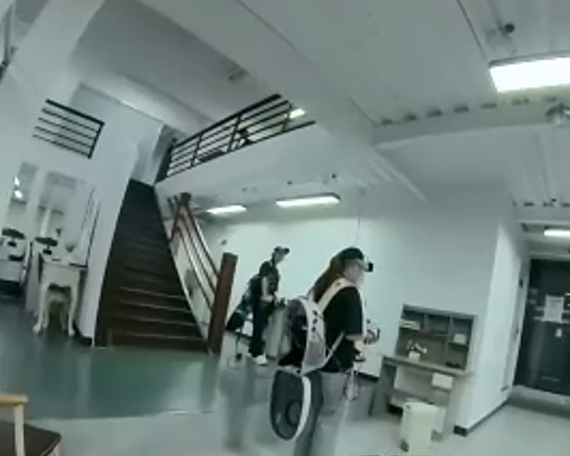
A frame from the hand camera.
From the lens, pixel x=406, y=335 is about 3.32m away.
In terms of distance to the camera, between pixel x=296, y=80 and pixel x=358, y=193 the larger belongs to pixel x=358, y=193.
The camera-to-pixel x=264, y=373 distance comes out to 3.43m.
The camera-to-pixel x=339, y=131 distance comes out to 2.86m.
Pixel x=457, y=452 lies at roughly 2.12m from the camera.
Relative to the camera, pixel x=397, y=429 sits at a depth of 2.67m.
